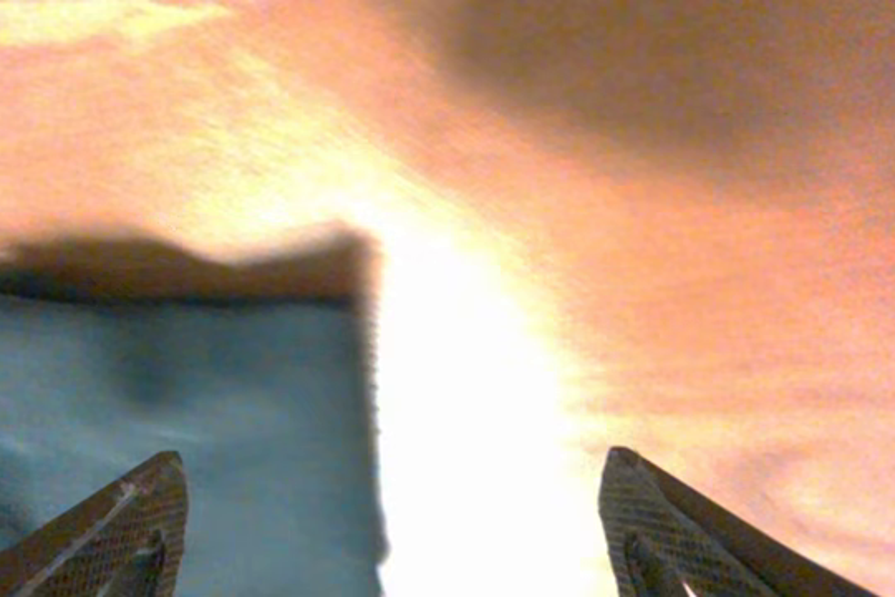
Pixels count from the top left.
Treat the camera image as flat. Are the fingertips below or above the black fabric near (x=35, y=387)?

below

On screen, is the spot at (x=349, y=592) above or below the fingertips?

below

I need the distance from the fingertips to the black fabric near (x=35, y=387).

about 19.8 cm

